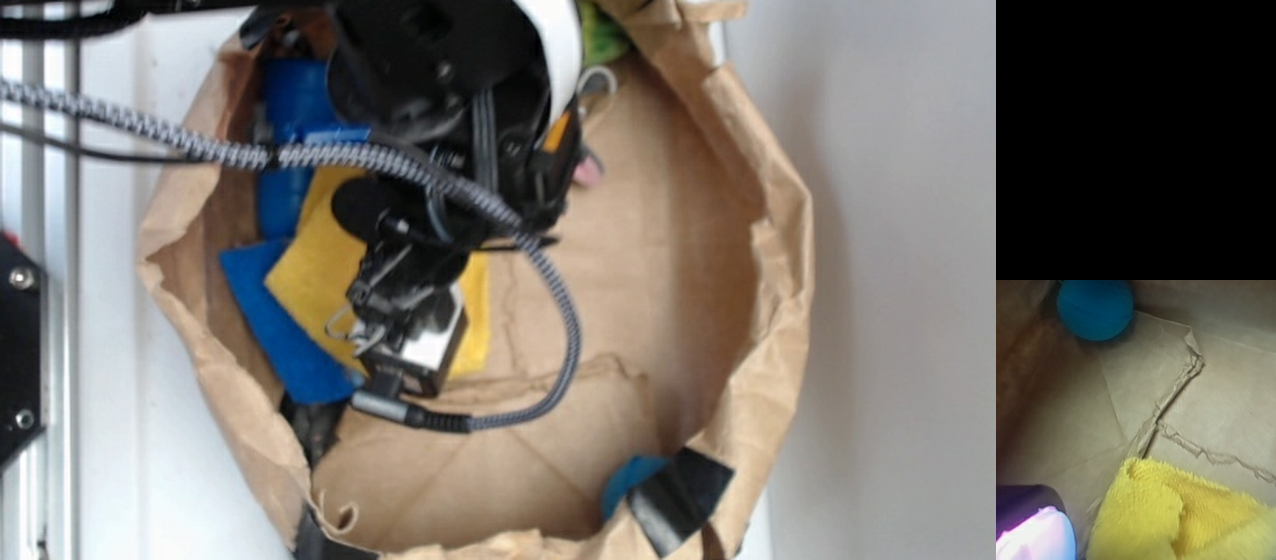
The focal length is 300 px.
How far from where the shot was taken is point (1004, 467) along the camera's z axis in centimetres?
17.6

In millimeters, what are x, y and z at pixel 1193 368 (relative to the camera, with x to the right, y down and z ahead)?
(30, -27, 154)

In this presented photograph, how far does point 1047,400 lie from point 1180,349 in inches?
3.27

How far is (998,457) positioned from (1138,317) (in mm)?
116

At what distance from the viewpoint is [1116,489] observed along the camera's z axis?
12.1 centimetres

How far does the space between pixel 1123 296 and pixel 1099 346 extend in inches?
1.38

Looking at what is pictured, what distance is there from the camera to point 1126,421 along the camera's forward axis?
15.9 centimetres

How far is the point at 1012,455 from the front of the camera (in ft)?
0.577

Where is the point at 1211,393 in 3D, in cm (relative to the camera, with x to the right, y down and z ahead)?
(3.9, -1.3, 14.9)

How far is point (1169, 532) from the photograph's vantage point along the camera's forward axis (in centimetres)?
10.5

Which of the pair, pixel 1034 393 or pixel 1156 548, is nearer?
pixel 1156 548

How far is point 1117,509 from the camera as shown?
0.390 feet

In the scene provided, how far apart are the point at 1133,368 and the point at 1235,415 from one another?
0.061 meters

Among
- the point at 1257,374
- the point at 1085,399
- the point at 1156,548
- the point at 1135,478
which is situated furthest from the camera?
the point at 1085,399

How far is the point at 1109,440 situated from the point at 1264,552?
0.099 metres

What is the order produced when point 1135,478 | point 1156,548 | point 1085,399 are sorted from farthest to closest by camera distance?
point 1085,399
point 1135,478
point 1156,548

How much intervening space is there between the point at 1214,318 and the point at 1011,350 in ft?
0.389

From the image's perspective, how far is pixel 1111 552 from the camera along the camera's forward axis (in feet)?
0.364

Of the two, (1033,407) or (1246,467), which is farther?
(1033,407)

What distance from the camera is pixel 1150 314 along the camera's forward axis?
6.63 inches

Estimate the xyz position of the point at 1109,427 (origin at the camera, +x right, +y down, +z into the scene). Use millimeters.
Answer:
(-14, 4, 161)

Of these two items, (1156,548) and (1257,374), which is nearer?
(1156,548)

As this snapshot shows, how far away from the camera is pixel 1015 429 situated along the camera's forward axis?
179 mm
